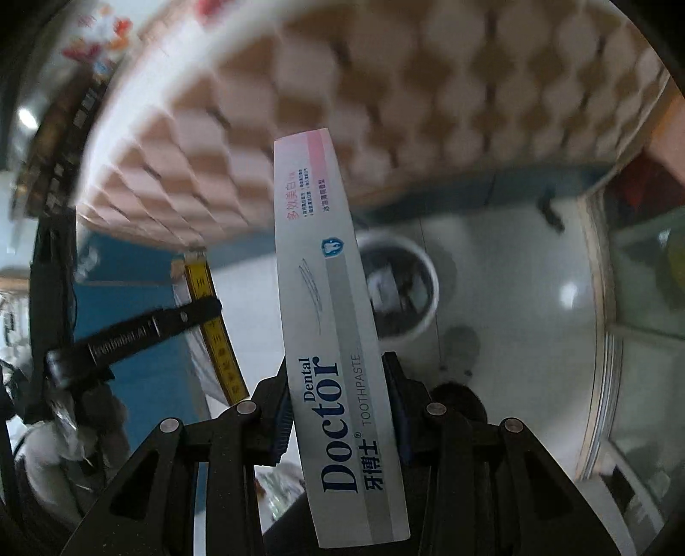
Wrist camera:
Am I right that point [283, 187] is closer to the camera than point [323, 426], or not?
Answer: No.
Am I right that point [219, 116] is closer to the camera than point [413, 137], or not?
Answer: Yes.
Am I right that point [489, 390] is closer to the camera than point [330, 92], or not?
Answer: No.
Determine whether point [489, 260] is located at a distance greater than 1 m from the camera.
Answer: No.
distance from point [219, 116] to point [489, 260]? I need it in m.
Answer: 0.763 m.
